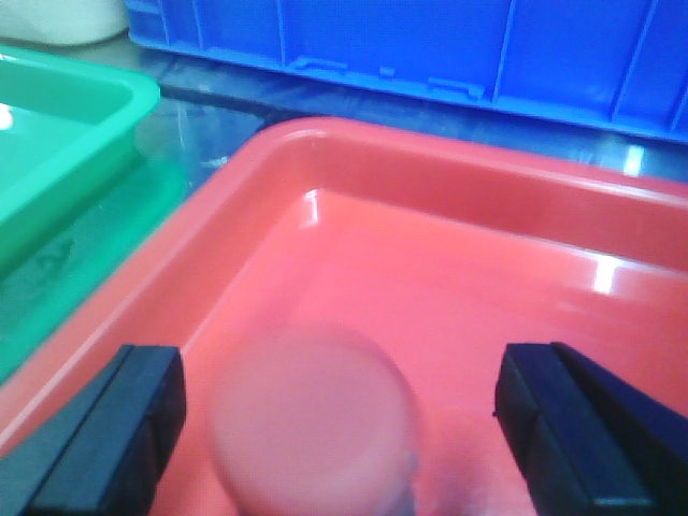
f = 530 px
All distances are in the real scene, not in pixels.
Next, the distance between point column 574, row 320 and point column 653, row 403.
=> 0.125 m
What's the distance to point column 219, row 280 from the camera position?
=> 0.220 m
How far does point column 653, row 403 lie from the point of view of this shot?
=> 0.087 m
